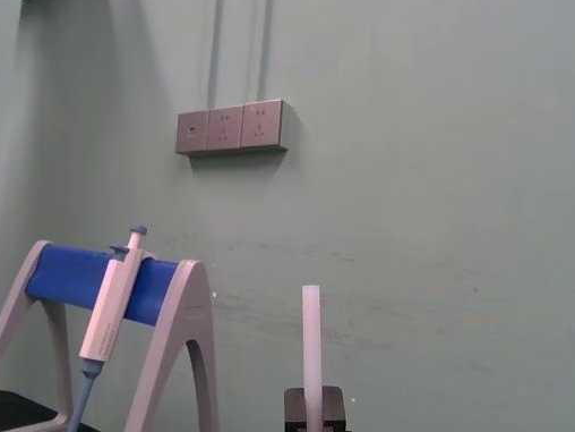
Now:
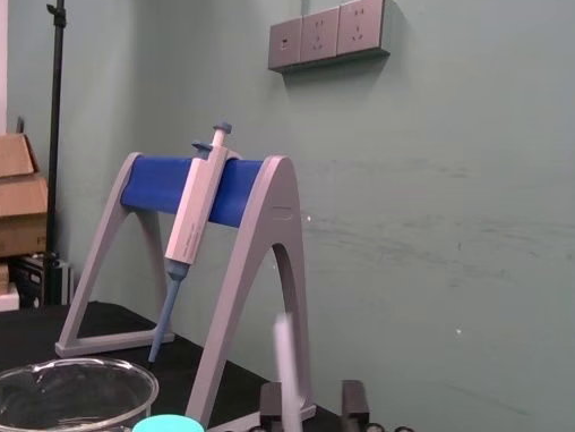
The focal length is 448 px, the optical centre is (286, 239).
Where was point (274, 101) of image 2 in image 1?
[181, 182]
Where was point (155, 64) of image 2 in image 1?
[57, 134]
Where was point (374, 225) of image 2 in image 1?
[276, 302]
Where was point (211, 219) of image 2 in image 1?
[126, 316]
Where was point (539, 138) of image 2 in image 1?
[410, 232]
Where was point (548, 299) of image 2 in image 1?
[424, 369]
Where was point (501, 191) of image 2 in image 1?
[383, 274]
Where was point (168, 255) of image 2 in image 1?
[82, 354]
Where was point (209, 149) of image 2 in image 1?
[126, 251]
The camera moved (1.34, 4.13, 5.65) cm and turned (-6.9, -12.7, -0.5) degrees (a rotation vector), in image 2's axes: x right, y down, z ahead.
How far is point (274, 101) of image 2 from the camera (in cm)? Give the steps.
In image 1: (181, 182)
Lens distortion: small
With the camera's turn undone = (181, 182) rotated by (6.9, 12.7, 0.5) degrees = (282, 128)
Disparity in y = 128 - 101 = 27 px
Pixels from centre = 128 - 239 = -111 px
Depth = (focal length * move down - pixels from centre * move ahead) / disparity = (448 * 4.13 - (-111) * 5.65) / 27 = (1850.24 - (-627.15)) / 27 = 2477.39 / 27 = 91.8 cm
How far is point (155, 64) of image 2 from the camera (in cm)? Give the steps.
In image 1: (57, 134)
Lens distortion: small
With the camera's turn undone = (57, 134) rotated by (6.9, 12.7, 0.5) degrees = (167, 85)
Disparity in y = 85 - 64 = 21 px
Pixels from centre = 85 - 239 = -154 px
Depth = (focal length * move down - pixels from centre * move ahead) / disparity = (448 * 4.13 - (-154) * 5.65) / 21 = (1850.24 - (-870.1)) / 21 = 2720.34 / 21 = 129.5 cm
